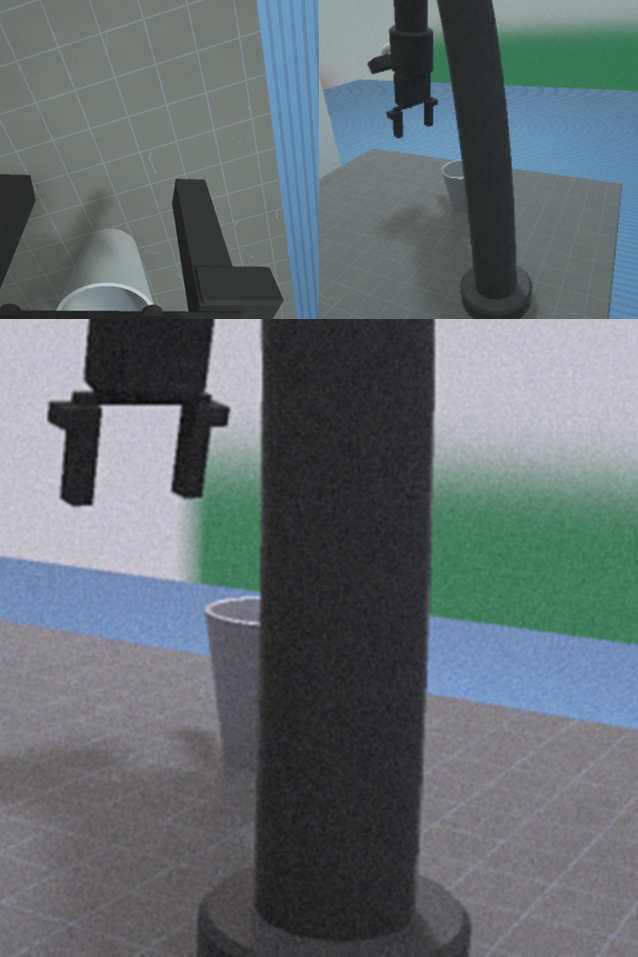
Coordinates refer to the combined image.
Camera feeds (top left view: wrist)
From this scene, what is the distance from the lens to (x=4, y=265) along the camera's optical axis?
9.5 centimetres

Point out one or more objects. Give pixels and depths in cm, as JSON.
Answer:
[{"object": "cup", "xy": [107, 268], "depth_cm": 21.8}]

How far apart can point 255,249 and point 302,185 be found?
1120 mm

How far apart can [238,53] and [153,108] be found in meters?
0.077

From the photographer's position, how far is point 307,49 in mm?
1069

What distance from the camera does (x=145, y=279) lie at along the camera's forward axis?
9.28 inches

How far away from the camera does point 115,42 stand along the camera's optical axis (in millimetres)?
211

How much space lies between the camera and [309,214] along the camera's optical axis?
1.365 meters

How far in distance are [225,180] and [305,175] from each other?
1.159 m

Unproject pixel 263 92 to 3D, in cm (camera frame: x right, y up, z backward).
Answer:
(8.4, 5.4, -24.0)

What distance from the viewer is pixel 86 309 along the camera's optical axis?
25.0 centimetres

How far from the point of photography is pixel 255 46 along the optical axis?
0.225 m

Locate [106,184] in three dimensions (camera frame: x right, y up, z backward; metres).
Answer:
(-0.048, -0.022, -0.256)

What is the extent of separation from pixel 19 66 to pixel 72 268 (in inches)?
7.80

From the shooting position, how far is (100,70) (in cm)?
21.8
